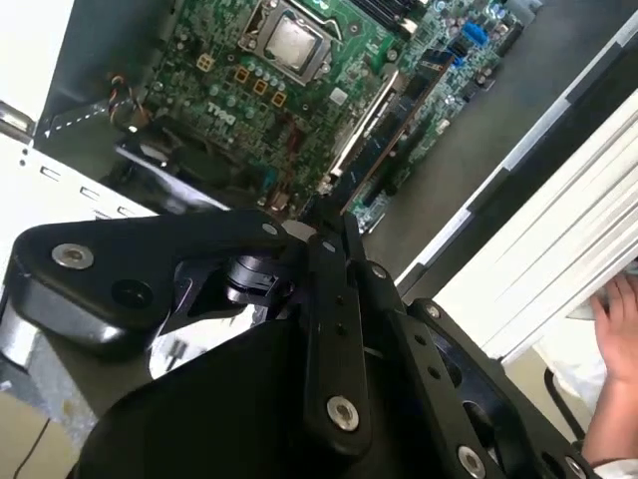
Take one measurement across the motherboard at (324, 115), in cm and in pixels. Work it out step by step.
Physical size ≈ 26.6 cm
Edge pixels: (153, 115), (454, 115)
Apparent size = 454 − 153 = 301 px
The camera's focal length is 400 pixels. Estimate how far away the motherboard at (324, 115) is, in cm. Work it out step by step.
Distance from the camera = focal length × physical size / apparent size = 400 × 26.6 / 301 = 35.3 cm
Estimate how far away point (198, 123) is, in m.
0.363
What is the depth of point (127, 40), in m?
0.274
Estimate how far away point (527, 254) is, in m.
0.450
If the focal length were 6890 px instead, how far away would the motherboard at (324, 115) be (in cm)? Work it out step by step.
Distance from the camera = focal length × physical size / apparent size = 6890 × 26.6 / 301 = 608.9 cm
